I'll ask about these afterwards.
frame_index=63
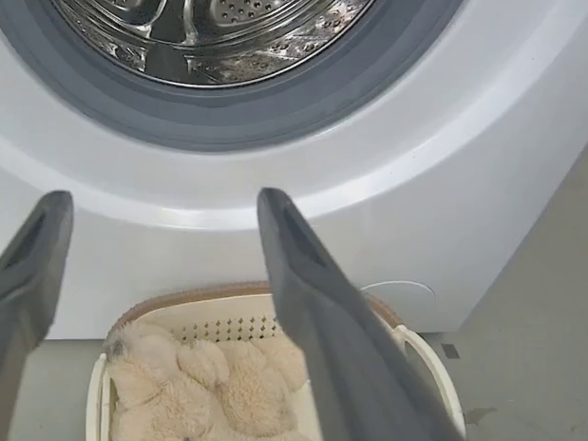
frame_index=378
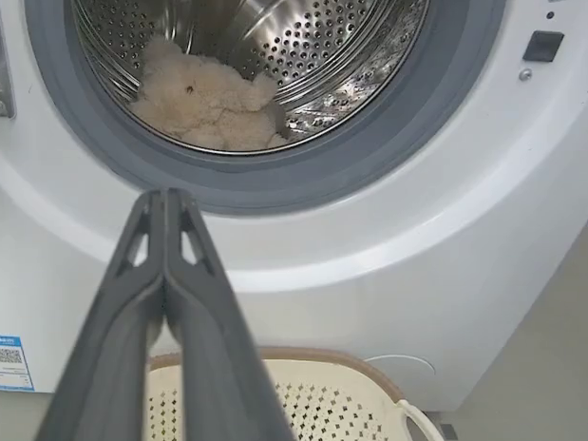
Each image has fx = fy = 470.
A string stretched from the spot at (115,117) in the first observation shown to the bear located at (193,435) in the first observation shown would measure 271 mm.
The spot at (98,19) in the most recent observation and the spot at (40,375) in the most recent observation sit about 414 mm from each other.
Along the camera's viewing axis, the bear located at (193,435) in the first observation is 391 mm out.
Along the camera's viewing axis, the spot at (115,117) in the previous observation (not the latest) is 353 mm out.
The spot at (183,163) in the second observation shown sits 435 mm from the camera.
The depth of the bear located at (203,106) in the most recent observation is 538 mm.
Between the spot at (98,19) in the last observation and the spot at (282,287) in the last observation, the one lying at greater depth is the spot at (282,287) in the last observation.
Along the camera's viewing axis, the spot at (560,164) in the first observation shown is 448 mm out.
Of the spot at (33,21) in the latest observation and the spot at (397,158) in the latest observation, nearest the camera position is the spot at (33,21) in the latest observation.
